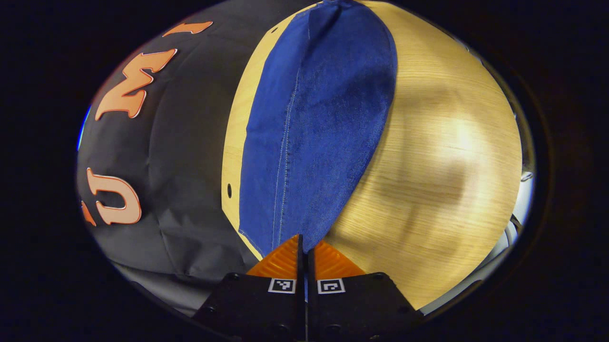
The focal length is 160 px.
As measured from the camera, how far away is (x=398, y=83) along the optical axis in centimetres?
9.8

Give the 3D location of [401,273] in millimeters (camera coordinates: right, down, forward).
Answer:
(93, 108, 91)

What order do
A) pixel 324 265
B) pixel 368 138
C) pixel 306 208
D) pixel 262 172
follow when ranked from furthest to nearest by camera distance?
1. pixel 262 172
2. pixel 306 208
3. pixel 368 138
4. pixel 324 265

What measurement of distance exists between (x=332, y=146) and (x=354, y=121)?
0.123 ft

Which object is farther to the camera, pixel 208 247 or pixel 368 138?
pixel 208 247

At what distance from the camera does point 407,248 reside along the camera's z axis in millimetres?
95

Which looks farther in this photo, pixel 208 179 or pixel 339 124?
pixel 208 179

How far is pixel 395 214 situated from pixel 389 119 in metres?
0.096

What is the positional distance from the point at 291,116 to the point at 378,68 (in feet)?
0.473

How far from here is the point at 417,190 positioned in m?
0.097

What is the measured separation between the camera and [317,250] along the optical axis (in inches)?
4.38

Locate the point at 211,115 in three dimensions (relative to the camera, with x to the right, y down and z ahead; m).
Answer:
(-0.434, -0.315, 0.577)

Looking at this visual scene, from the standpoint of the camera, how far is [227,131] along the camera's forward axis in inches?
24.52

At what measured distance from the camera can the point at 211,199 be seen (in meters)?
0.657

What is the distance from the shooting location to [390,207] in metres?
0.115

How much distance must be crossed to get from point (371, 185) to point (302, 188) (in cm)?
8.9

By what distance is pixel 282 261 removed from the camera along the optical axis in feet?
0.307

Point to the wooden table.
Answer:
(442,156)
